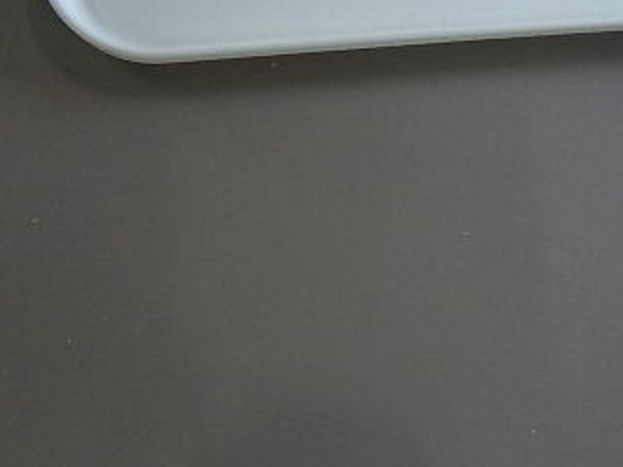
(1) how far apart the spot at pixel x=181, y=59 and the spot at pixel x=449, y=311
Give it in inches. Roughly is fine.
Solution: about 5 inches
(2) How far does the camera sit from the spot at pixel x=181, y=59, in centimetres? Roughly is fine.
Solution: about 30 centimetres
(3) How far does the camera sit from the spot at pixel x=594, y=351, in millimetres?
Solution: about 295 millimetres
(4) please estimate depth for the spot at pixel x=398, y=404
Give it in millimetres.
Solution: about 287 millimetres
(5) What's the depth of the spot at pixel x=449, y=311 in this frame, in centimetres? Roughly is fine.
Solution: about 29 centimetres
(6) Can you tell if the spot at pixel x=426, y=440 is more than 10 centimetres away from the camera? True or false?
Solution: true
